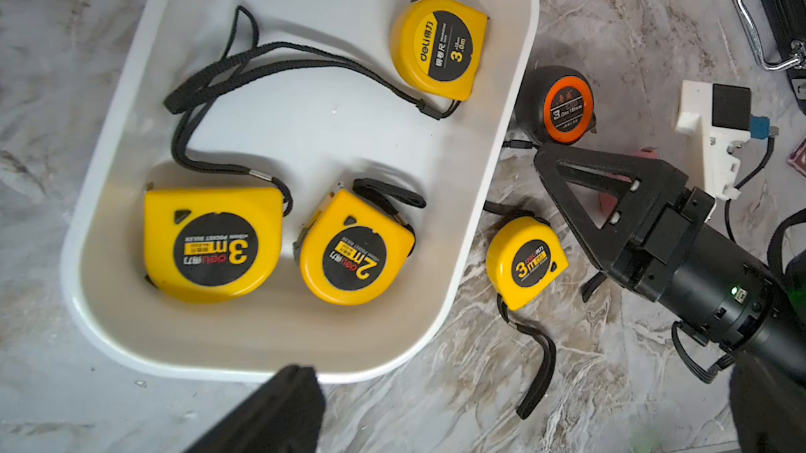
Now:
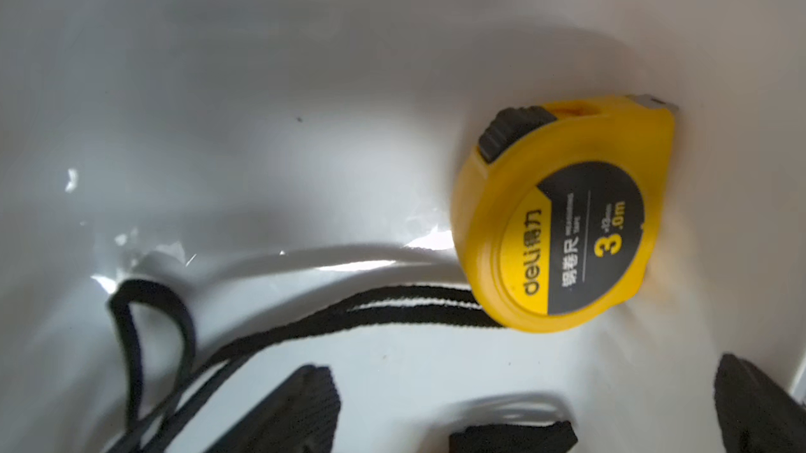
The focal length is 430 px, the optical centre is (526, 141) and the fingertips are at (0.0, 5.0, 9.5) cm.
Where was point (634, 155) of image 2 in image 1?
[472, 24]
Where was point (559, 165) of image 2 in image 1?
[443, 6]
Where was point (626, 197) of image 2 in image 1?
[466, 39]
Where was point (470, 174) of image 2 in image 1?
[406, 6]
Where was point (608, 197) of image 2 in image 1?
[459, 34]
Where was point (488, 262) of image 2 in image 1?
[411, 31]
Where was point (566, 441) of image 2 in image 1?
[419, 203]
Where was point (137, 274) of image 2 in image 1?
[243, 5]
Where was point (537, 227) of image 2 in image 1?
[430, 30]
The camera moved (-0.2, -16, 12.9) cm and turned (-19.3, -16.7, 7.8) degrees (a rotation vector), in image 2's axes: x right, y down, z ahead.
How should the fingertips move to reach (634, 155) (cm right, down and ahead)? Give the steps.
Match in image 1: (472, 24)
Lens distortion: small
With the camera's turn undone = (472, 24) rotated by (19.3, 16.7, -7.8) degrees = (571, -154)
Shift in y = -154 - 155 = -309 px
Pixels from centre = -154 - 141 = -295 px
Depth = (focal length * move down - pixels from centre * move ahead) / shift = (430 * (-16) - (-295) * 12.9) / (-309) = (-6880 - (-3805.5)) / (-309) = -3074.5 / (-309) = 9.9 cm
Right of the camera = (x - centre x) * depth / focal length = (634 - 526) * 9.9 / 430 = 2.5 cm
Down from the camera = (y - centre y) * depth / focal length = (155 - 141) * 9.9 / 430 = 0.3 cm
From the fingertips = (right, down, depth) - fingertips = (2.5, 0.3, 9.9) - (0.0, 5.0, 9.5) = (2.5, -4.7, 0.4) cm
Would closing now pinch that exact spot? no
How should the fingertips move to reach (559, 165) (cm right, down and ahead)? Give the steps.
Match in image 1: (443, 6)
Lens distortion: small, but non-square pixels can throw off triangulation
Depth: about 9.3 cm
Right of the camera = (x - centre x) * depth / focal length = (559 - 526) * 9.3 / 430 = 0.7 cm
Down from the camera = (y - centre y) * depth / focal length = (165 - 141) * 9.3 / 430 = 0.5 cm
From the fingertips = (right, down, depth) - fingertips = (0.7, 0.5, 9.3) - (0.0, 5.0, 9.5) = (0.7, -4.5, -0.2) cm
Would closing now pinch that exact spot? no
